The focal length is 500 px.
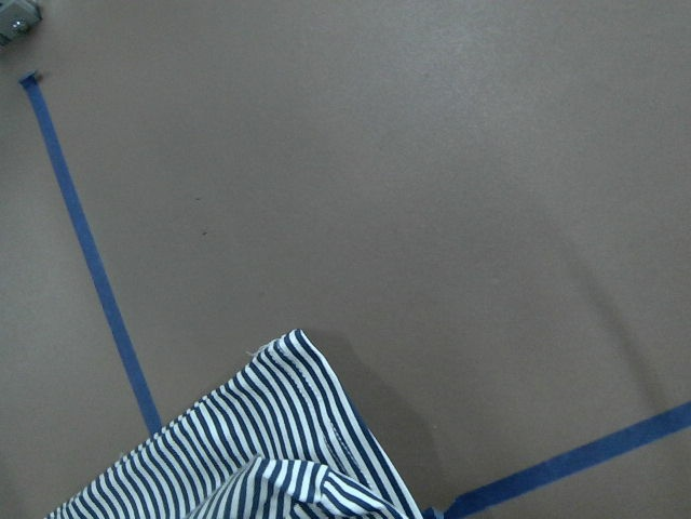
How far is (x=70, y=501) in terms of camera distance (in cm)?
29.3

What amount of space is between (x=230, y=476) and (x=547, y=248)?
202 mm

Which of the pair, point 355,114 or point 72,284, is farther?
point 72,284

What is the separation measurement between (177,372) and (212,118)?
150mm

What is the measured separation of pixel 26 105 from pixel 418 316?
294mm

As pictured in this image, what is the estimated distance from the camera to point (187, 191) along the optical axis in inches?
11.65

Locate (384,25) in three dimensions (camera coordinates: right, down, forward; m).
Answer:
(0.021, -0.128, 0.276)

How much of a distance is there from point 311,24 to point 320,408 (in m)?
0.21

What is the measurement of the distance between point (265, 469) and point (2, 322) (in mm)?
204

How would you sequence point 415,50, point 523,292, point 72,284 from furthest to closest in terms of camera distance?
point 72,284 → point 415,50 → point 523,292

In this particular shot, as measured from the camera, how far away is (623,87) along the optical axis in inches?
9.52

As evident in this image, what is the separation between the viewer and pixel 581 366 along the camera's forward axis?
0.765 feet

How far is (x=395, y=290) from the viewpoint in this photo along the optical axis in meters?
0.26

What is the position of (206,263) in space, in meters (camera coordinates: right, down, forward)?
(-0.081, 0.003, 0.288)

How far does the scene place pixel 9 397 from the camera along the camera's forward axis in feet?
1.02

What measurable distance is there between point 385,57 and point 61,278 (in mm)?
238

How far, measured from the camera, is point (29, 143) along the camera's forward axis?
0.33 meters

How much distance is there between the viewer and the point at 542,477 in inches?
9.14

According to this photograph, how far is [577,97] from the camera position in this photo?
0.25 meters

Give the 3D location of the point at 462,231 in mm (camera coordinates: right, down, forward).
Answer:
(59, -13, 253)

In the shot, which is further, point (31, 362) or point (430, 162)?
point (31, 362)

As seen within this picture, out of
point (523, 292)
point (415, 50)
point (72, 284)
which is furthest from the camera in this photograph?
point (72, 284)

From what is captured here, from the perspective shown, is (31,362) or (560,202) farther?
(31,362)
